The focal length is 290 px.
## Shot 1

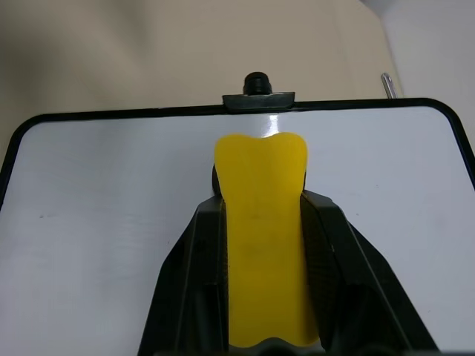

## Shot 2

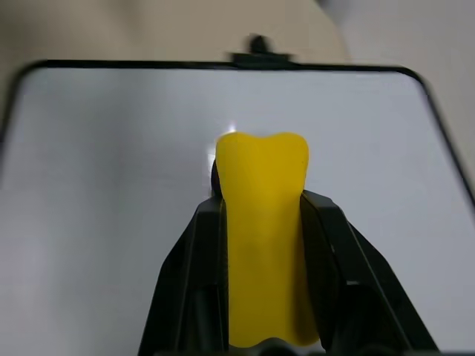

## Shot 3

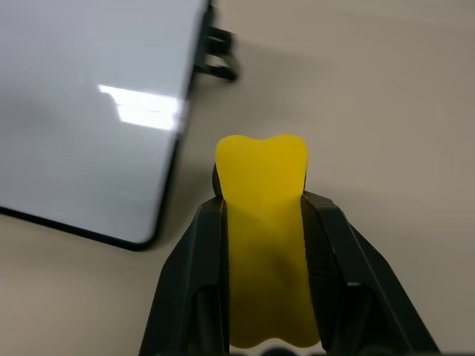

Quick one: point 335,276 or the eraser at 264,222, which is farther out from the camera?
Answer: eraser at 264,222
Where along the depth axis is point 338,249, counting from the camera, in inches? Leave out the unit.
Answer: 2.6
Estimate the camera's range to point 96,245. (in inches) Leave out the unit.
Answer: 7.0
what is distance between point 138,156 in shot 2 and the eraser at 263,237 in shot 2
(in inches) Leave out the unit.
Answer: 2.5
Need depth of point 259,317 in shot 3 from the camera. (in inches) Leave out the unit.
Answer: 3.0
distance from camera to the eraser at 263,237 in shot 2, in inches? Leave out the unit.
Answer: 3.5
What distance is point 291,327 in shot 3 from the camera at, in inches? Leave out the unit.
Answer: 3.1
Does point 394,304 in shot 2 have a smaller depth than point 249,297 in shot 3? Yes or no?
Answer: yes
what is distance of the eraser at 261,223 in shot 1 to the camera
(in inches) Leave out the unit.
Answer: 3.5
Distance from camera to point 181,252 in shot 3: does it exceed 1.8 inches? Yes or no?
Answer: yes
